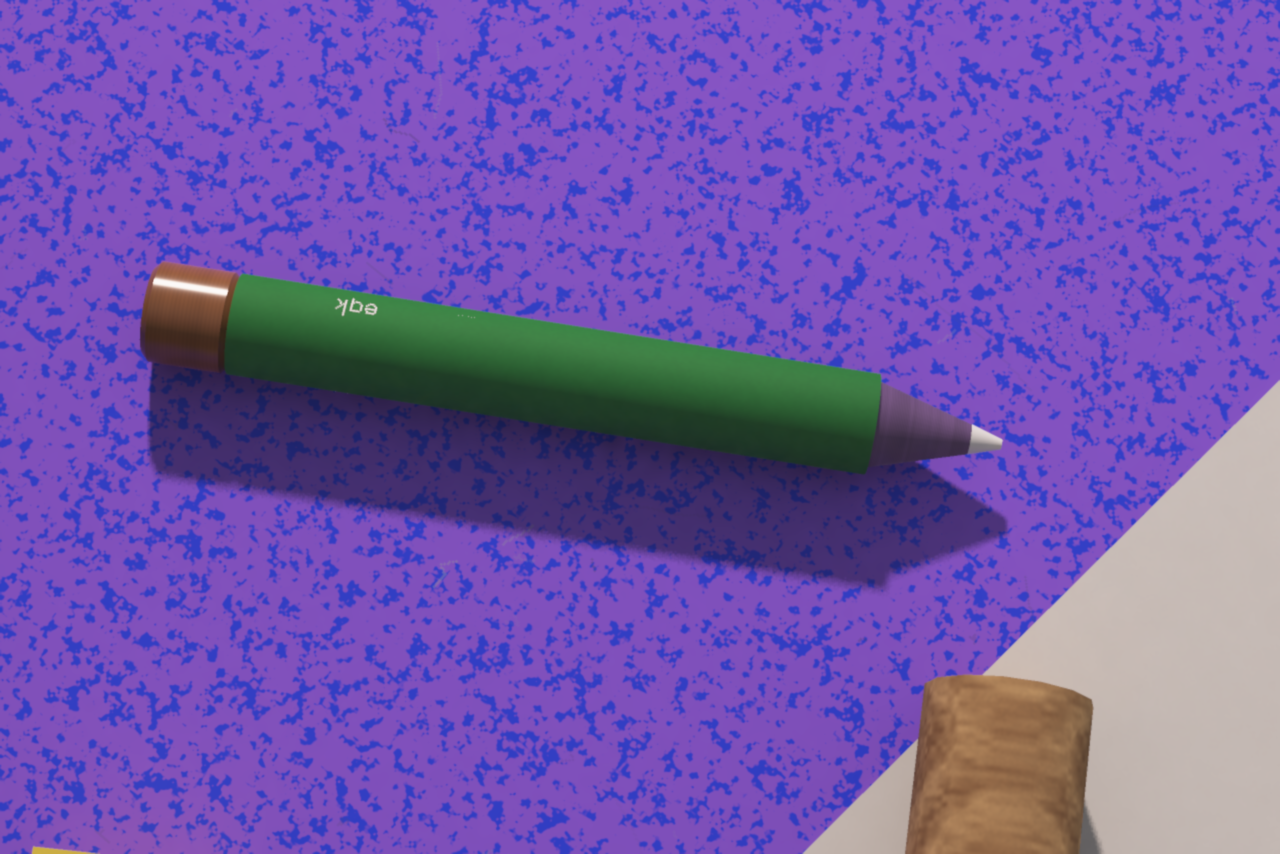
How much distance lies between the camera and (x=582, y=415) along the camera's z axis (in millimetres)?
433

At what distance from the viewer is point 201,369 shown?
0.44m

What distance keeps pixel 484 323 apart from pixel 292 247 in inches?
1.48

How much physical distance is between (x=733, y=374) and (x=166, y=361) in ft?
0.28

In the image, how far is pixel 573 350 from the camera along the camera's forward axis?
43.2cm

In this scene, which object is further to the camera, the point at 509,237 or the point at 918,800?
the point at 509,237

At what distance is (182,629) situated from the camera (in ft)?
1.42

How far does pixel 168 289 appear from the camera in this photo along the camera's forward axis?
0.43 meters

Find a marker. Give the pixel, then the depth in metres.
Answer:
[541,372], 0.431 metres

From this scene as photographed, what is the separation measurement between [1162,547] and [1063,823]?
5.6 cm

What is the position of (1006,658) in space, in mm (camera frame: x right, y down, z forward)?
(56, 35, 437)

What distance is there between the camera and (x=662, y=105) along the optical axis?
460 mm

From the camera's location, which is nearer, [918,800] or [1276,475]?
[918,800]

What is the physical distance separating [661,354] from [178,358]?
0.239ft

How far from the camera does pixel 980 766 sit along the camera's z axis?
407 mm

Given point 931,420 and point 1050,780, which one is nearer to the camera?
point 1050,780

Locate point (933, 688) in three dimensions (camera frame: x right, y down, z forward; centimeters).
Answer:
(4.3, 3.8, 41.8)

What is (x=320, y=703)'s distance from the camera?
1.414ft
